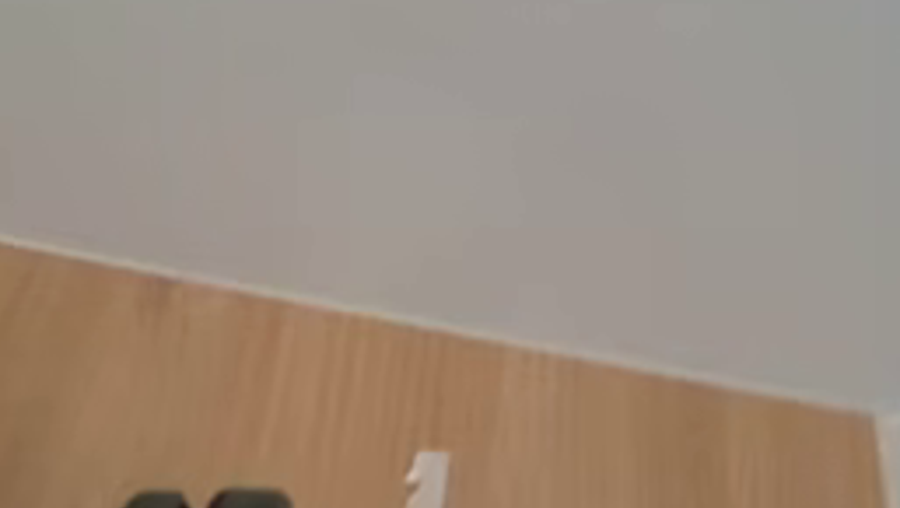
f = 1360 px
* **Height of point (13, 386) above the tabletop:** 0.0 cm
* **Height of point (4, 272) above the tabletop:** 0.0 cm
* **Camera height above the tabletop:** 36.6 cm
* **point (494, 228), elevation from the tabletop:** 5.4 cm
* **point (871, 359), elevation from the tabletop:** 2.6 cm
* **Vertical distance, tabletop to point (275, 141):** 7.3 cm
